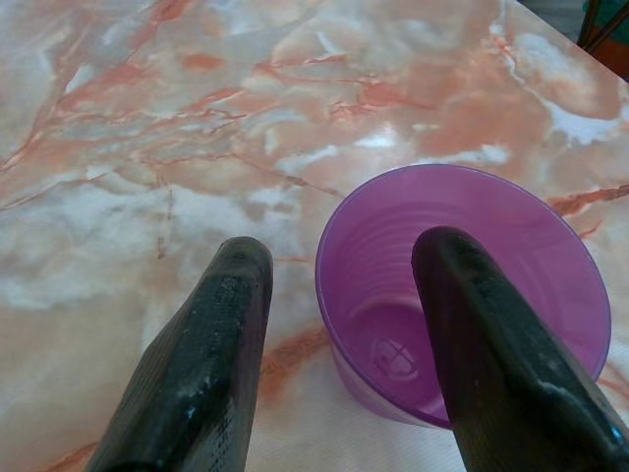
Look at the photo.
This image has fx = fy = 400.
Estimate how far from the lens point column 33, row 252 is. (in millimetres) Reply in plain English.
About 204 mm from the camera.

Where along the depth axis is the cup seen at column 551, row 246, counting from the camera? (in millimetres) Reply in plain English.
119 mm from the camera.

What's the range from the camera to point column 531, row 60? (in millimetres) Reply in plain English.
It's 295 mm away.

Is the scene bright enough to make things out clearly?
Yes, the scene is well lit, with a bright reflection on the shiny surface.

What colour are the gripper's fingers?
Black

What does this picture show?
Two dark gripper fingers are positioned at a purple cup on a marble-patterned surface, with one finger reaching over the cup's opening.

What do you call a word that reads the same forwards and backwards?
A palindrome

